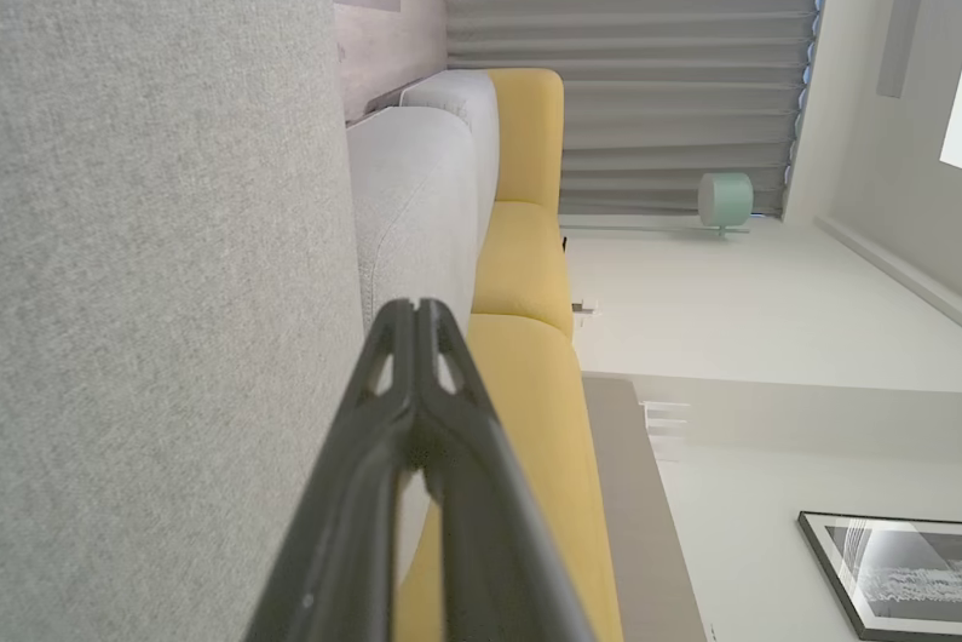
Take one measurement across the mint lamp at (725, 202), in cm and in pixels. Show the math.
Physical span ≈ 32.0 cm
Edge pixels: (725, 172), (725, 234)
Span in pixels = 234 - 172 = 62 px
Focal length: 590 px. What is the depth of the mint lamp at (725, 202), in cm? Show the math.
Distance from the camera = focal length × physical span / span in pixels = 590 × 32.0 / 62 = 304.5 cm
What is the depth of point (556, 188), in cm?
280.2
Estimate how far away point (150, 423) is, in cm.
18.3
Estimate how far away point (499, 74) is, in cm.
272.7
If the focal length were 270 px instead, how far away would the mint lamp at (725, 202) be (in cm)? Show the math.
Distance from the camera = focal length × physical span / span in pixels = 270 × 32.0 / 62 = 139.4 cm
